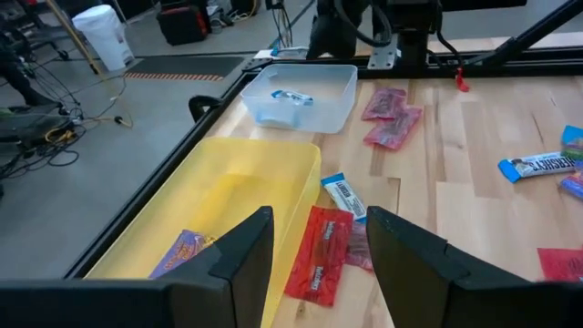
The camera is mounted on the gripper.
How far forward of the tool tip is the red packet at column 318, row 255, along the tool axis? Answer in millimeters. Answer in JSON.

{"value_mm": 175}

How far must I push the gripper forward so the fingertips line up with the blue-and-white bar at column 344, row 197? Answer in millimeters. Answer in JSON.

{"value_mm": 246}

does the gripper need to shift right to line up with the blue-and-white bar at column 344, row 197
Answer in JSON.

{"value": true}

